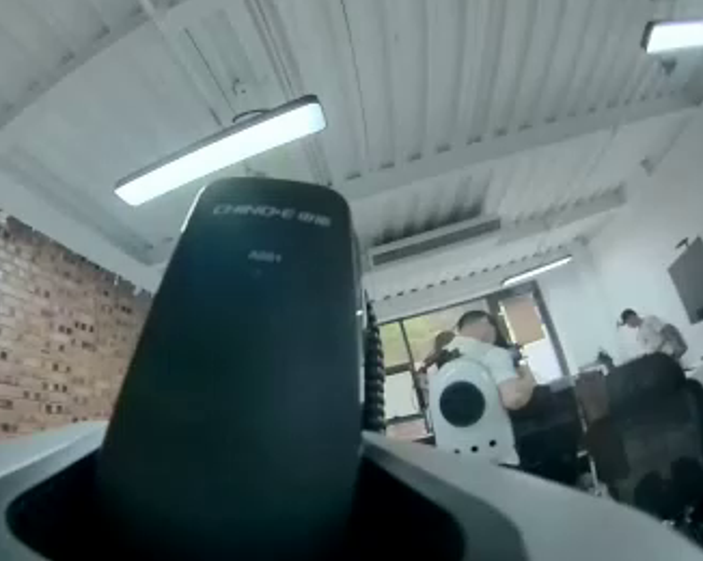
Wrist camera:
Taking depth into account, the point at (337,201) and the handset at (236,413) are 7.6 centimeters apart.
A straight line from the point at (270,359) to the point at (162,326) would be 3.2 centimeters long.
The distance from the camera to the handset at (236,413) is 7.5 centimeters.
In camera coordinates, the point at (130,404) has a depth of 6.8 centimeters.
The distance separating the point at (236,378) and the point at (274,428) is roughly 1.6 centimeters.
